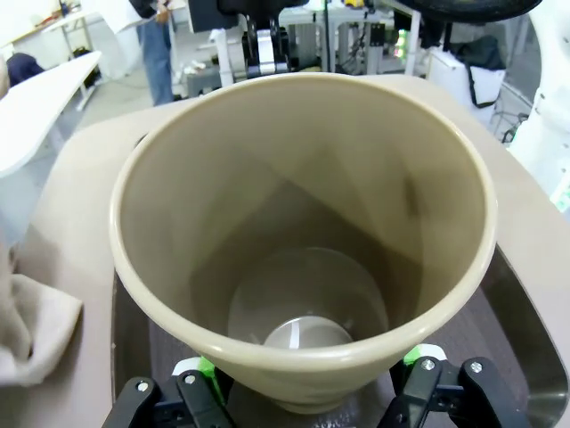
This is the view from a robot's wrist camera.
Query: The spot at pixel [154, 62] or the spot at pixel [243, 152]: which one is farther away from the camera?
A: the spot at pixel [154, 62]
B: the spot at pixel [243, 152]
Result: A
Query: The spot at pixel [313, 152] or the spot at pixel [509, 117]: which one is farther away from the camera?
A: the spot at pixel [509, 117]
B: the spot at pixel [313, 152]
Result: A
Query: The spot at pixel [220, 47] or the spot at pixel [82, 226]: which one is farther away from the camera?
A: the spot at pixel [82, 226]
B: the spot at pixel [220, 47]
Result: B
